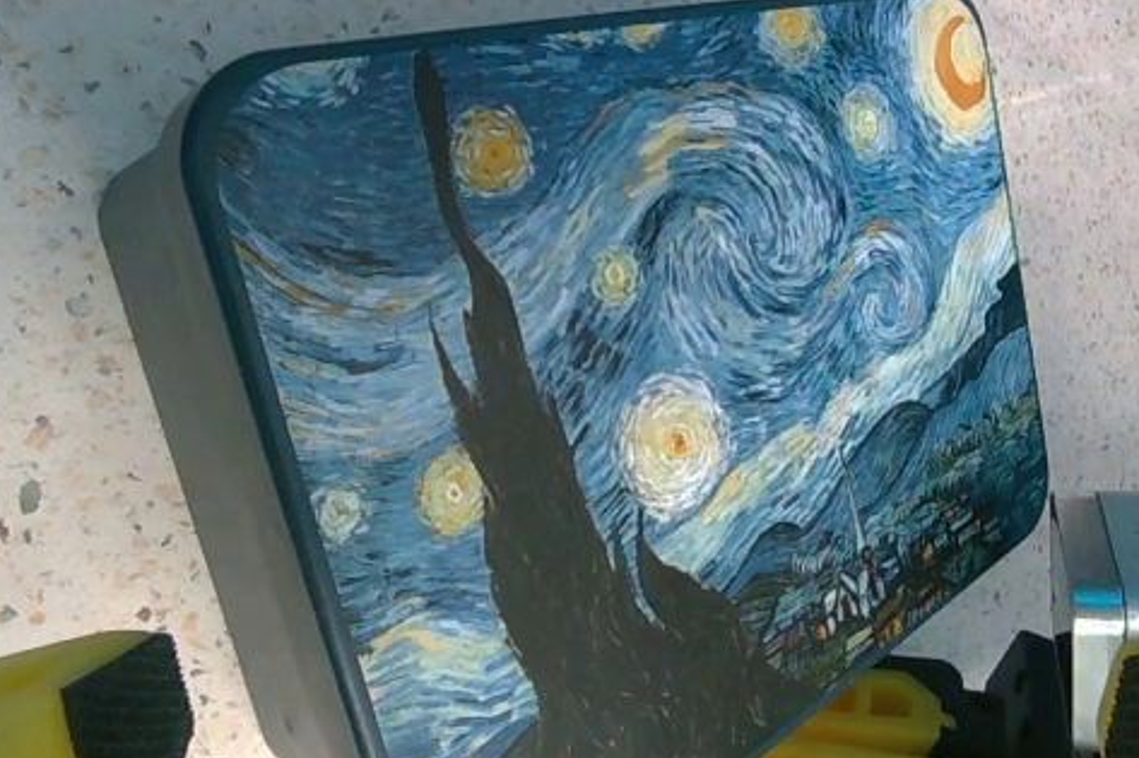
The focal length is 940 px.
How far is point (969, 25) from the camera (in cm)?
20.6
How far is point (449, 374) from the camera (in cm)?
12.8
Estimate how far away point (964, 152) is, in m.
0.20
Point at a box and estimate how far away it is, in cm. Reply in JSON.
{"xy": [588, 352], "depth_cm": 14.2}
